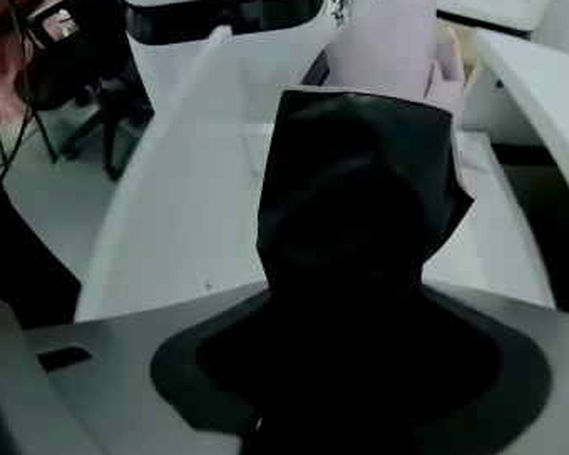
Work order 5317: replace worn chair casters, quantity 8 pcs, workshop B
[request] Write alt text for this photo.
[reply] A gripper's dark shape fills the foreground in front of white furniture or panels, with a chair in the background.
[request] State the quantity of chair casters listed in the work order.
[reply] 8 pcs
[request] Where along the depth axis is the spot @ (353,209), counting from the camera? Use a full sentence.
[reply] The depth of the spot @ (353,209) is 3.0 inches.
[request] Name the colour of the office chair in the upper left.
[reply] Black
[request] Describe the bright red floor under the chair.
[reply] The floor isn't red; it's pale grey.
